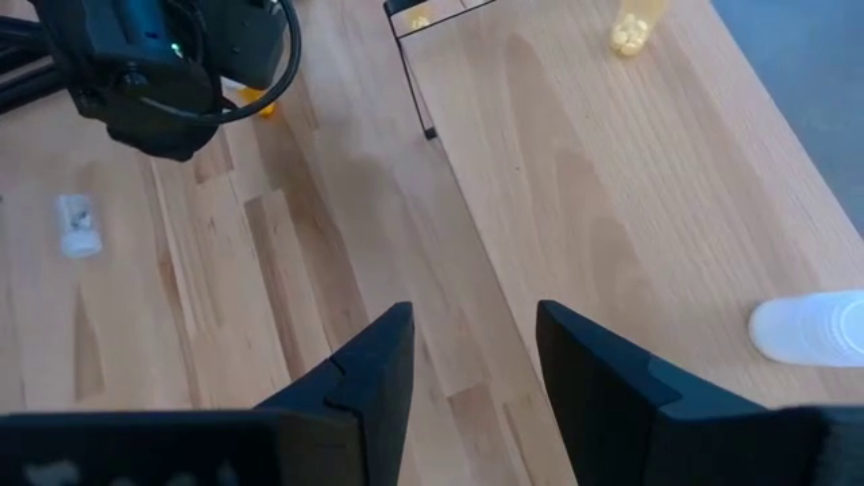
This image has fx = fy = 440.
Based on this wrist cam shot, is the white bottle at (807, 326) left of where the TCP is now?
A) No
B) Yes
A

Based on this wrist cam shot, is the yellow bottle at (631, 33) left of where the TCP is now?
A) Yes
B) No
B

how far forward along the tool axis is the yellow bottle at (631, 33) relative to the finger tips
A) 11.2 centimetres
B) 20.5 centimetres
B

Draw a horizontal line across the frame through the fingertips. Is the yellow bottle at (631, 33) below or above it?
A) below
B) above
B

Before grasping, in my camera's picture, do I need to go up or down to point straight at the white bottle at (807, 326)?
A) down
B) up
A

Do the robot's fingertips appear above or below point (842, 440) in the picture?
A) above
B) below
A

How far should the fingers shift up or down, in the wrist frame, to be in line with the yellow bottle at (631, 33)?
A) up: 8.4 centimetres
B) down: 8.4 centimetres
A

